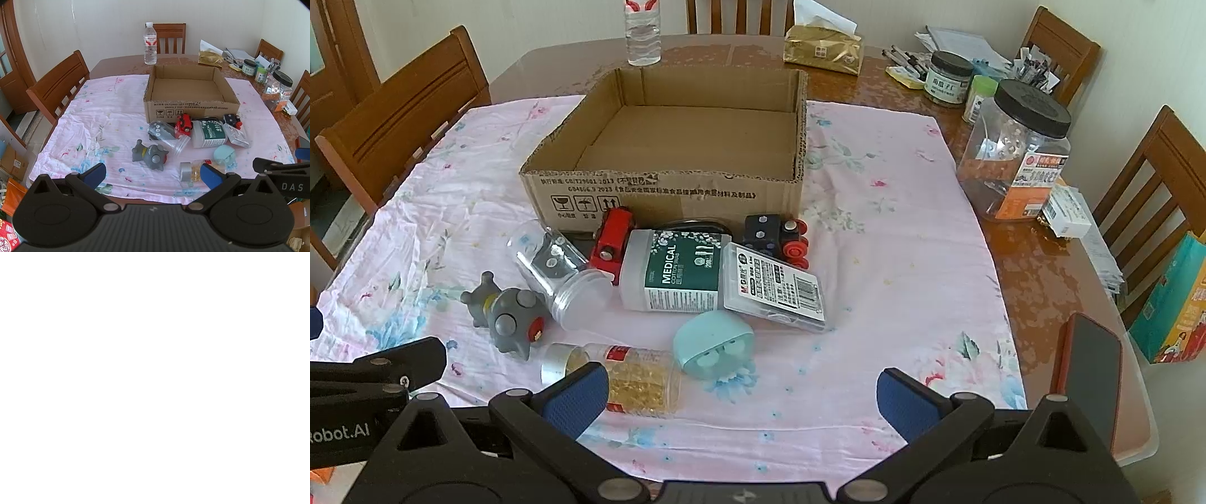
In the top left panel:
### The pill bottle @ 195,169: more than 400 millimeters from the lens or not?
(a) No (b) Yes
(a) No

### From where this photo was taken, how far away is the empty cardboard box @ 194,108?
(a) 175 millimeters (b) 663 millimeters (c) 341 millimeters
(c) 341 millimeters

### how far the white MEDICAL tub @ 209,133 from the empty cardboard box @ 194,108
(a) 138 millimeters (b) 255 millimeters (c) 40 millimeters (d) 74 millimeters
(d) 74 millimeters

